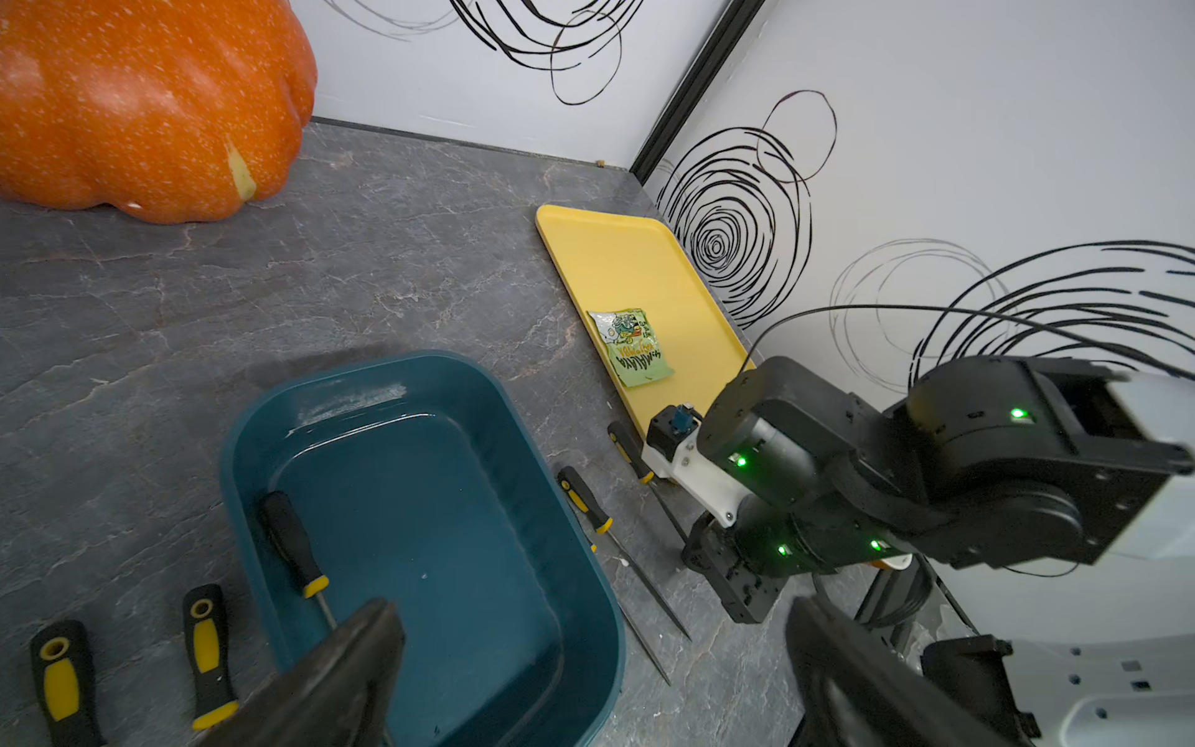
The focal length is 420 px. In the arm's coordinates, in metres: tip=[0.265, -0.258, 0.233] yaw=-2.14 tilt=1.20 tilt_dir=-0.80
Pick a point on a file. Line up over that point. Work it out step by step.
File: at (293, 549)
Going straight down, the gripper lands at: (402, 685)
Gap right in the image ≈ -0.079 m
Gap up in the image ≈ 0.058 m
Image right, in the arm's axes = (cos(yaw), sin(yaw)) = (cos(-2.14), sin(-2.14)) = (-0.539, -0.842)
Image up, in the arm's axes = (-sin(yaw), cos(yaw)) = (0.842, -0.539)
Move = gap right * image right + gap up * image up = -0.079 * (-0.539, -0.842) + 0.058 * (0.842, -0.539) = (0.091, 0.035) m
New position = tip + move = (0.265, -0.258) + (0.091, 0.035) = (0.356, -0.223) m
Length of the move = sqrt(0.091^2 + 0.035^2) = 0.097 m
Lined up before the move (within 0.02 m)? 0.097 >= 0.02, so no
